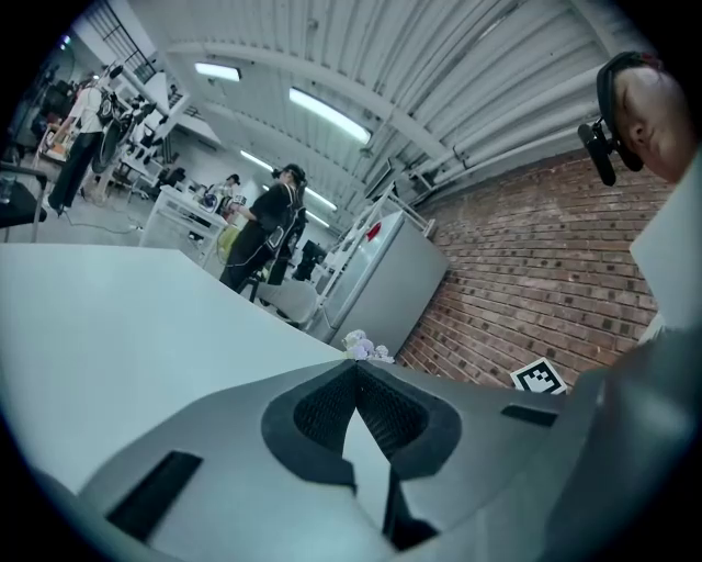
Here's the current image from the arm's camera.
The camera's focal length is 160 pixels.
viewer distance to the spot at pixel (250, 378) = 24.0 centimetres
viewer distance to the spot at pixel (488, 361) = 62.4 centimetres
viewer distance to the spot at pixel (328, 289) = 147.4 centimetres
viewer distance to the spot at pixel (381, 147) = 213.4 centimetres
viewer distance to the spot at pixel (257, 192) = 418.7 centimetres
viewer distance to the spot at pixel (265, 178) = 410.4 centimetres
